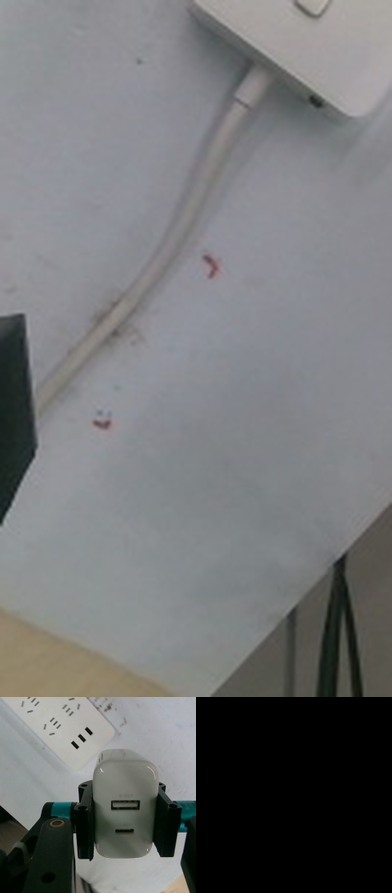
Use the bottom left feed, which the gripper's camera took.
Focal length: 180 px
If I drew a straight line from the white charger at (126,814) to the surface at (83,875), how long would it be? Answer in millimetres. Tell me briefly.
274 millimetres or so.
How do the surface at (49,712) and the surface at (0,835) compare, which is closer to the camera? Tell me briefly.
Looks like the surface at (49,712).
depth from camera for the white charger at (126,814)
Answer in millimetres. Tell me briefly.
The white charger at (126,814) sits about 94 millimetres away.
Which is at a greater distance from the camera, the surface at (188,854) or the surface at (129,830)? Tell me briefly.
The surface at (129,830) sits farther back.
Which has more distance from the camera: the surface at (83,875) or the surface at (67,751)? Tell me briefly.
The surface at (83,875) is further.
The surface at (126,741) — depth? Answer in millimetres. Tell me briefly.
Maybe 286 millimetres.
